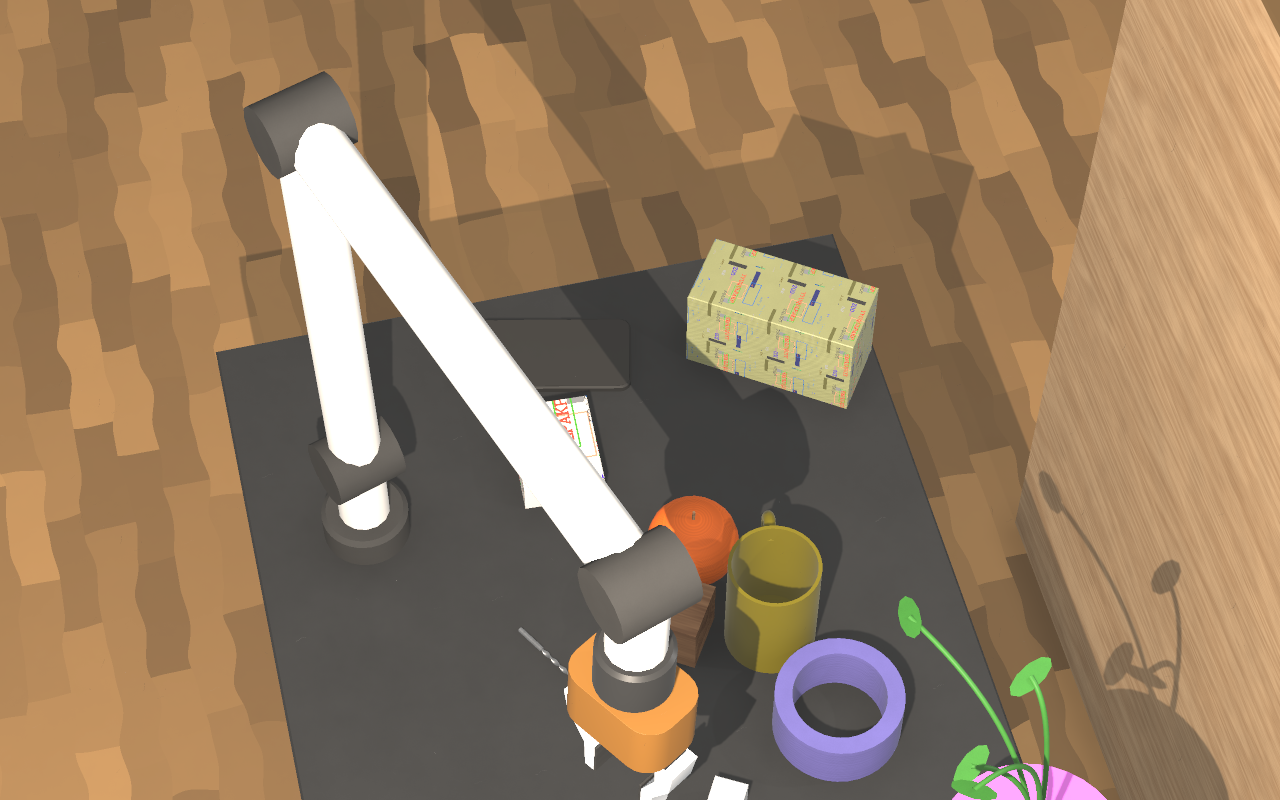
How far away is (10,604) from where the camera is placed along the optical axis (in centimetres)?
299.6

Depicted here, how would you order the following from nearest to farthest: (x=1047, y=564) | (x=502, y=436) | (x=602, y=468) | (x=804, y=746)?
(x=502, y=436)
(x=804, y=746)
(x=602, y=468)
(x=1047, y=564)

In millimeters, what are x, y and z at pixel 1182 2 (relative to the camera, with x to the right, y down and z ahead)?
(440, -323, 2239)

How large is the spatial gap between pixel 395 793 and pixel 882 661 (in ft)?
1.32

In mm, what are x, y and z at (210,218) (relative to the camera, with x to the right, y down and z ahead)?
(-514, -217, 3302)

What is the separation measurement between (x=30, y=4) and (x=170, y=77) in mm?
225

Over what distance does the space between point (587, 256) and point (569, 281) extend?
4.3cm

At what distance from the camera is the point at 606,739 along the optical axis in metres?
1.87

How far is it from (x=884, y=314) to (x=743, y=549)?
41.16 inches

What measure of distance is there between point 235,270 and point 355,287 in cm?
122.5

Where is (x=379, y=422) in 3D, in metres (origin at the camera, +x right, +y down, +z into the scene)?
(-0.211, 0.018, 2.234)

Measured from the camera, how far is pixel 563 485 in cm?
177.5

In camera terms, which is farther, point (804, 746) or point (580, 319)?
point (580, 319)

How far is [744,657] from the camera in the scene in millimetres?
2253

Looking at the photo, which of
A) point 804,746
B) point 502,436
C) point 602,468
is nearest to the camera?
point 502,436

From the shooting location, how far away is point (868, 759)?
218.3 centimetres

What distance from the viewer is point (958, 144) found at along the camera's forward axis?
11.057 ft

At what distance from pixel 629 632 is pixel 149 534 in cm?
141.0

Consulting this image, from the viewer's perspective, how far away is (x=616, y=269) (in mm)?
3259

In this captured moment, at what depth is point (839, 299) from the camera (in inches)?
93.06

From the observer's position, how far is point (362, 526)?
229.3 cm

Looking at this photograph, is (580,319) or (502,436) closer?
(502,436)
